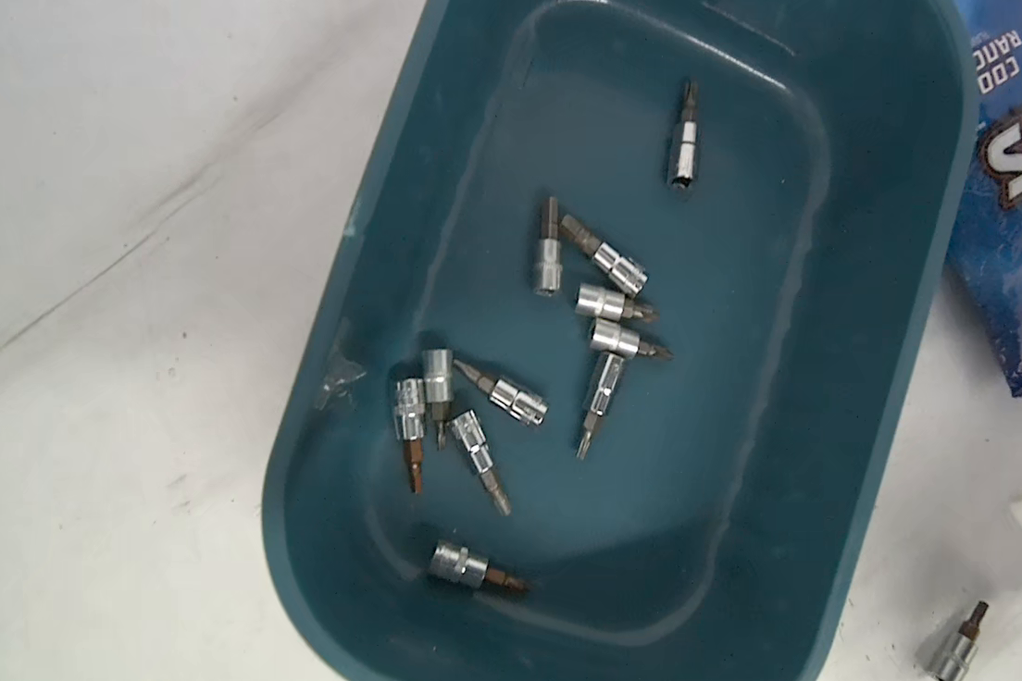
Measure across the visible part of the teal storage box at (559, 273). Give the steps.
Actual size ≈ 16.6 cm
Edges: (351, 212), (908, 377)
Apparent size = √((908 - 351)² + (377 - 212)²) = 581 px
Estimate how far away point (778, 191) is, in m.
0.246
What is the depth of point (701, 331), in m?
0.241
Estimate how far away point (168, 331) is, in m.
0.211
